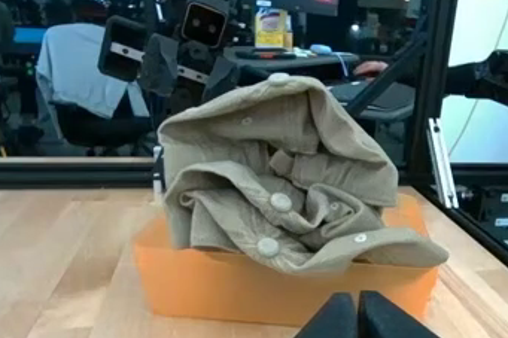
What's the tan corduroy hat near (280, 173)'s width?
about 18.0 cm
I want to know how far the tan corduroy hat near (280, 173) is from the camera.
about 42.4 cm
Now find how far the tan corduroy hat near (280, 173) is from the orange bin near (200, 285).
about 11.9 cm
